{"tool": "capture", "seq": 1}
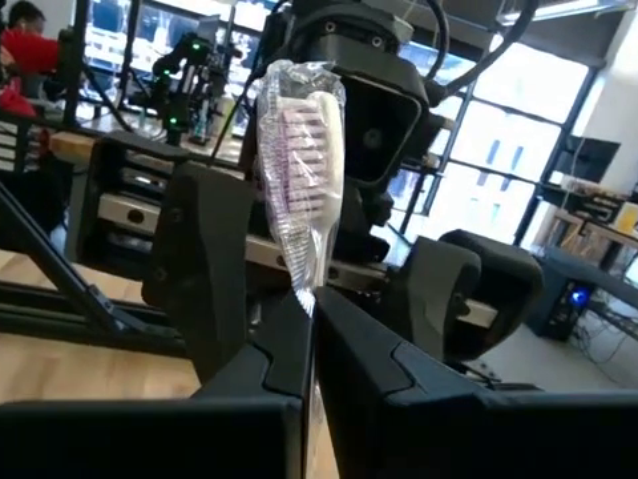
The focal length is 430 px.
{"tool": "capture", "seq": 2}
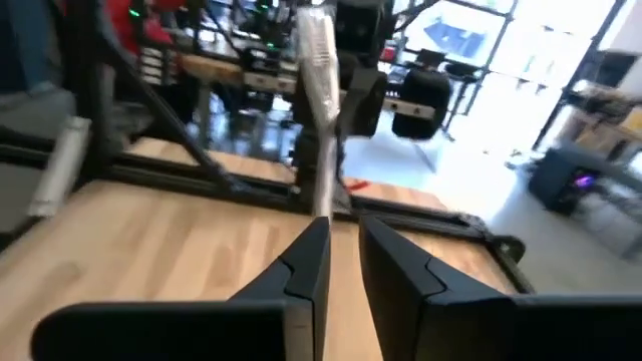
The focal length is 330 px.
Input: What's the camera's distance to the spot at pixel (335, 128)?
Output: 0.21 m.
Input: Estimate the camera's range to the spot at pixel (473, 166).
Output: 3.38 m.
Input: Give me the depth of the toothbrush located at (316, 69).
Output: 0.20 m.
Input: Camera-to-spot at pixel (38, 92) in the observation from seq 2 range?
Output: 2.53 m.
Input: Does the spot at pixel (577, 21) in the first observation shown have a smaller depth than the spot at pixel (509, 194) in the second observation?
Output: No.
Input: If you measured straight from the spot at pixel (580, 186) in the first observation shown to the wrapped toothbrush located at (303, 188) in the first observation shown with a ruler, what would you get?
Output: 4.08 m.
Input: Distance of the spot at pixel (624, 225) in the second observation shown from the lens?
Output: 2.63 m.
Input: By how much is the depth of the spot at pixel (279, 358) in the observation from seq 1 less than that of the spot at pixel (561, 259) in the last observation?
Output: 2.10 m.
